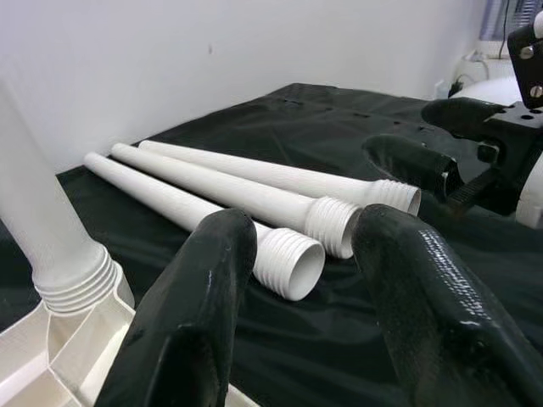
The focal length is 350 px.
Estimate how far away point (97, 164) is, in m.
0.498
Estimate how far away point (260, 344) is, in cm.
23.9
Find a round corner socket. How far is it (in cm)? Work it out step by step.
Pixel: (289, 263)
Edge pixels: (273, 291), (302, 234)
Size in the image = √((302 − 273)² + (291 − 234)²) = 64 px
Actual size ≈ 4.9 cm
Depth = focal length × actual size ÷ size in the image = 350 × 4.9 ÷ 64 = 26.8 cm
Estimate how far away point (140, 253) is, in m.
0.338
